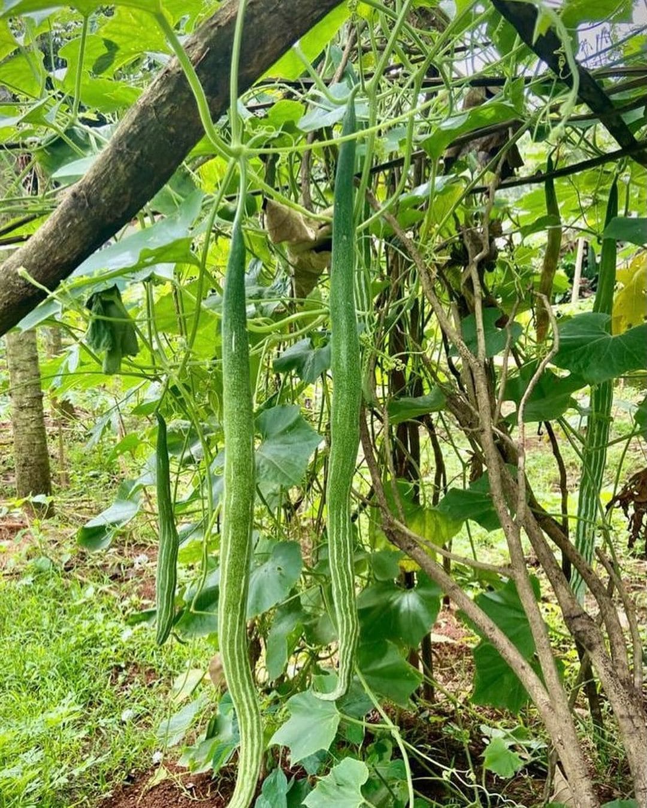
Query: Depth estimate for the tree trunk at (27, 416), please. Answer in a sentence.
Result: The camera is separated from the tree trunk at (27, 416) by 4.4m.
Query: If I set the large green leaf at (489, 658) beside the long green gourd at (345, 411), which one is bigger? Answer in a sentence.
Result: Between the large green leaf at (489, 658) and the long green gourd at (345, 411), the one that would be longer end to end is the long green gourd.
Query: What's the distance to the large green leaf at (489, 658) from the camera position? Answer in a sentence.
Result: The z-distance from the camera to the large green leaf at (489, 658) is 2.0m.
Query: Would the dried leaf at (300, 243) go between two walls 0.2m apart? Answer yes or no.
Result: Yes
